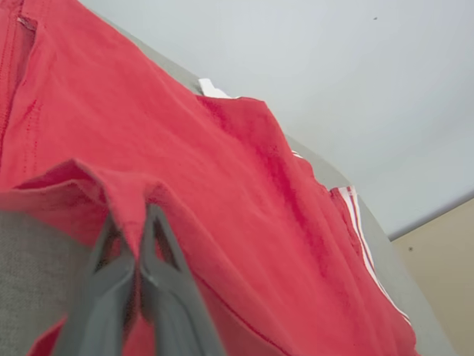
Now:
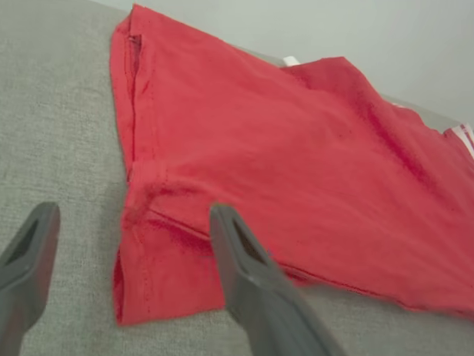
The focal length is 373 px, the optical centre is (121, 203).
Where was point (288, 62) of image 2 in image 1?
[204, 86]
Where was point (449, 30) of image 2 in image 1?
[344, 77]
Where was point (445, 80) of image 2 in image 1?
[329, 121]
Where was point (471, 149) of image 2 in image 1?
[355, 217]
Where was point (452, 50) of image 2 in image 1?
[341, 95]
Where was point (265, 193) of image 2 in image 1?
hidden
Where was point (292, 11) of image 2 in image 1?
[213, 20]
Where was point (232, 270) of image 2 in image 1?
on the gripper
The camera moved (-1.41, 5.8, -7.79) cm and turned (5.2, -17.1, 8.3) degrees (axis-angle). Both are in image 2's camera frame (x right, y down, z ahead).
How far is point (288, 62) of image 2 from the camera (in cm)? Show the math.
In image 1: (204, 86)
Lens distortion: small
Without the rotation = (204, 86) rotated by (-5.2, 17.1, -8.3) degrees = (311, 91)
Parallax in y = 91 − 62 = 29 px
Pixels from centre = 91 − 203 = -112 px
Depth = (focal length × move down − pixels from centre × move ahead) ÷ parallax = (373 × 5.8 − (-112) × (-7.79)) ÷ 29 = (2163.4 − 872.48) ÷ 29 = 1290.92 ÷ 29 = 44.5 cm
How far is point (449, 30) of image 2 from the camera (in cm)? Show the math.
In image 1: (344, 77)
Lens distortion: too large to triangulate
Depth by eye ≈ 66.1 cm
